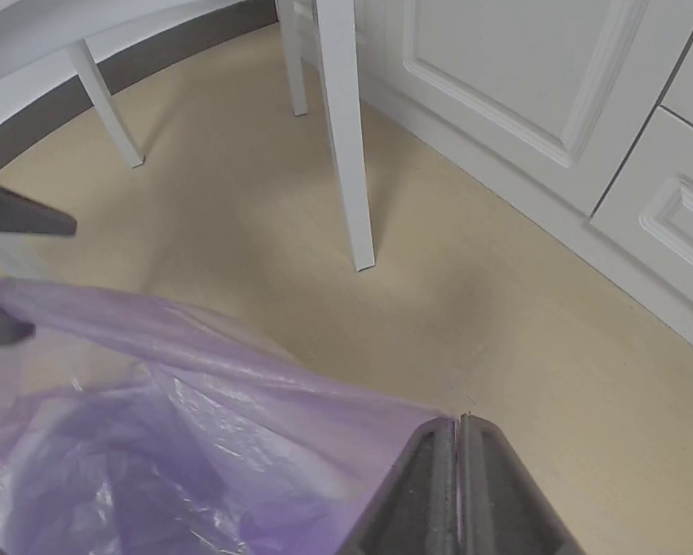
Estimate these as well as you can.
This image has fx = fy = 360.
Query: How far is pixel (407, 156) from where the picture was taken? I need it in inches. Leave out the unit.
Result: 23.2
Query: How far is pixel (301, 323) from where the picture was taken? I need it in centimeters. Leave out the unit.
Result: 45.9
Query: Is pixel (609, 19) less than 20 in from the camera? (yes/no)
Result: Yes.
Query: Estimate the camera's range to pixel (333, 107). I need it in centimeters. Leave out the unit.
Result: 27.5
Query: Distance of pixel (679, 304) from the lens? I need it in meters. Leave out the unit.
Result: 0.333
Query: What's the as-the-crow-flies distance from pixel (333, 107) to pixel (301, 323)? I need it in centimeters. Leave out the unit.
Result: 26.7
